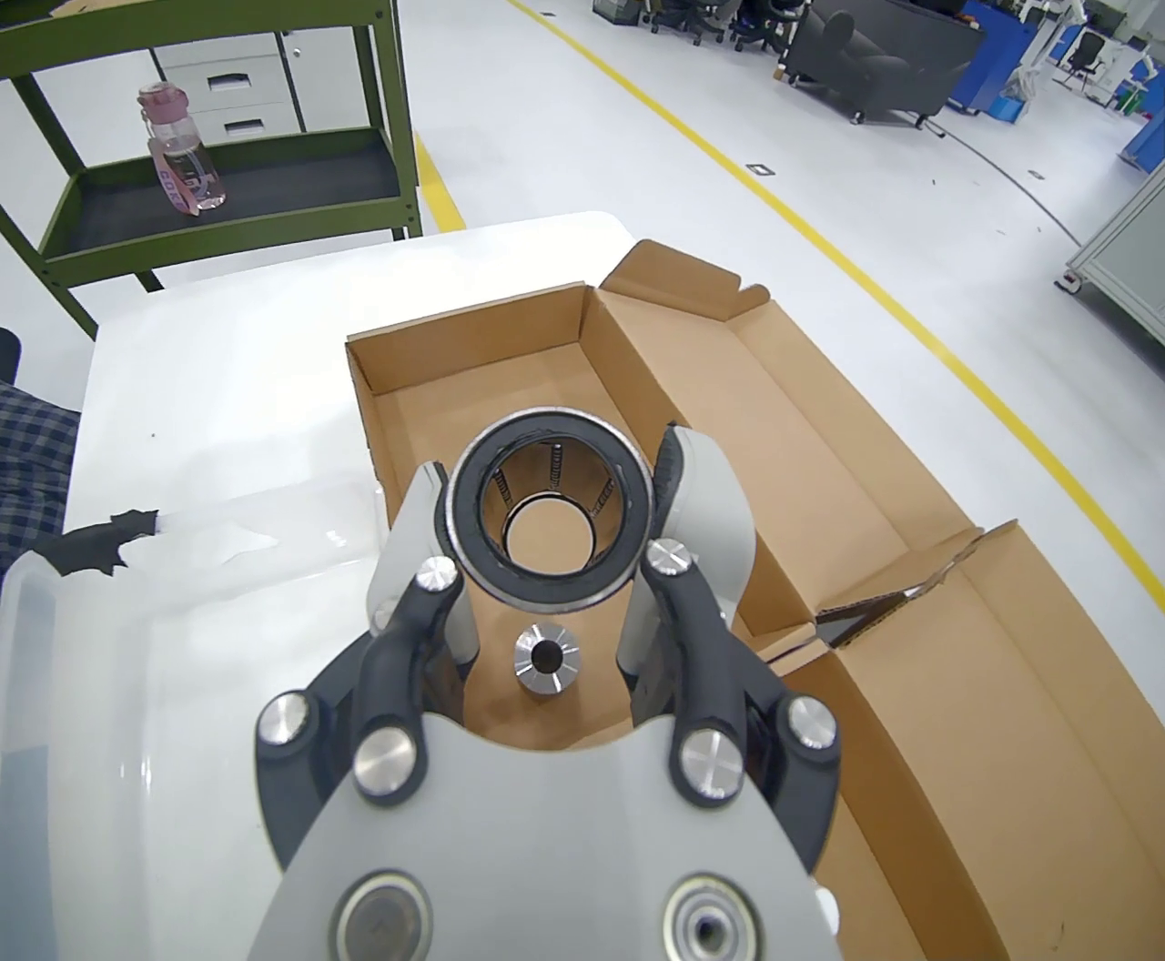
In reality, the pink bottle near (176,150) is 0.10 m wide.
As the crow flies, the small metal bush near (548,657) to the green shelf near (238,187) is 1.16 m.
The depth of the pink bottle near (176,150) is 0.76 m.
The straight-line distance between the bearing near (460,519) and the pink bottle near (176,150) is 1.14 m.
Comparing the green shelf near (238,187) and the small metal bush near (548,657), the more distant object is the green shelf.
